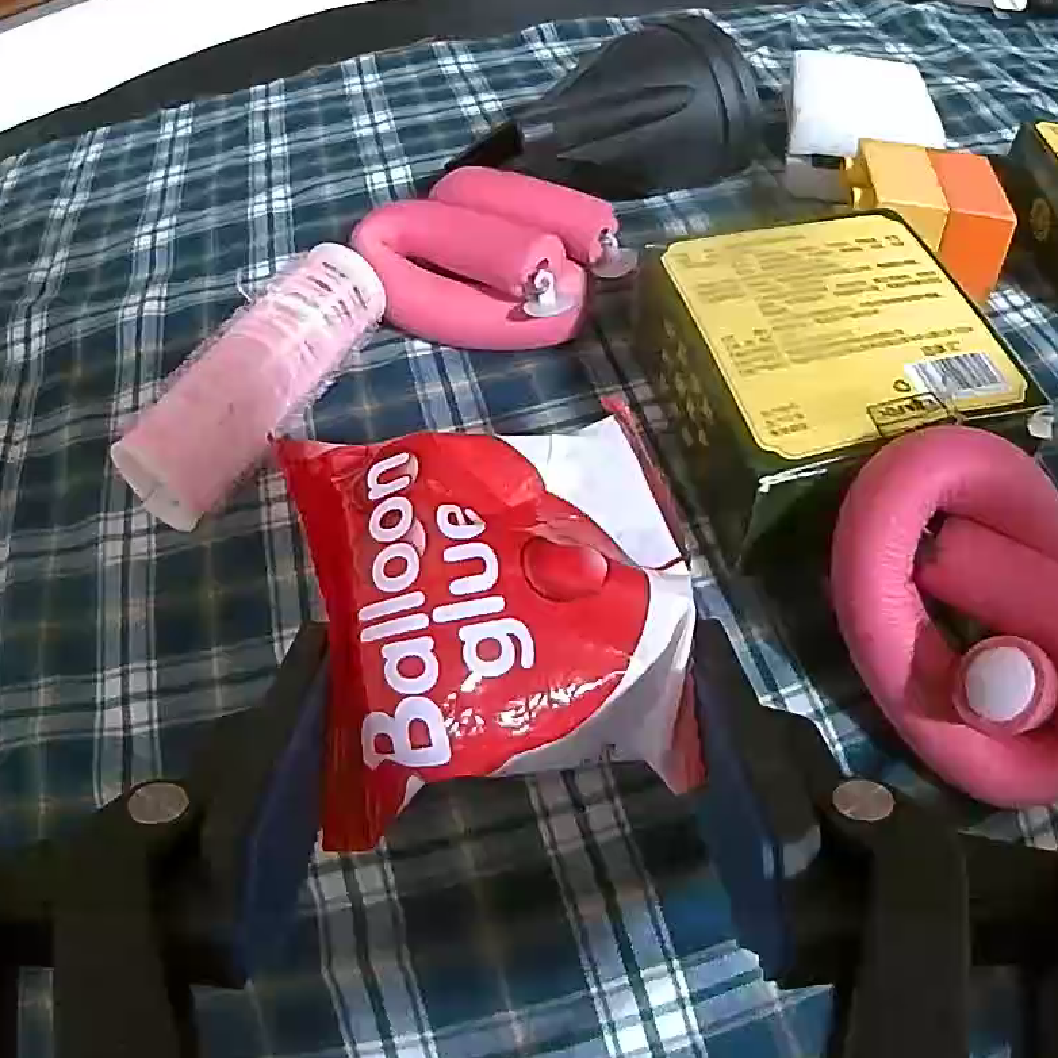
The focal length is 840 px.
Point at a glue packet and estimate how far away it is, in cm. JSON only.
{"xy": [510, 593], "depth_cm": 10.9}
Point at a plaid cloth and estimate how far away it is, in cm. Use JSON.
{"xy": [510, 1014], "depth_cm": 10.3}
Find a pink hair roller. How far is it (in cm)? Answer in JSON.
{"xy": [1022, 721], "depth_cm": 10.3}
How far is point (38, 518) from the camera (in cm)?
17.1
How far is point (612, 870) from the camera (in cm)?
11.8
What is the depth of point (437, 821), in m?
0.125
